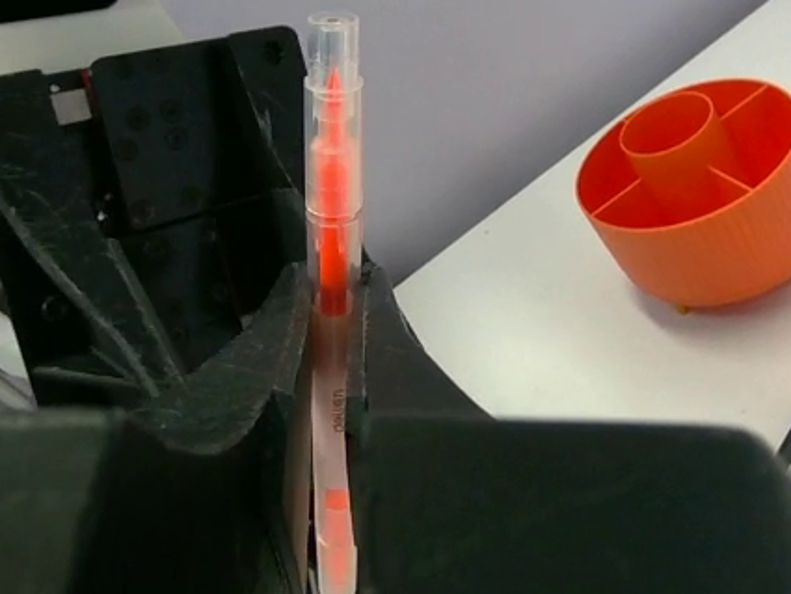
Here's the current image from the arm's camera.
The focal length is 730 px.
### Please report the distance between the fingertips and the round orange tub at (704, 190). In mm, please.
About 386mm

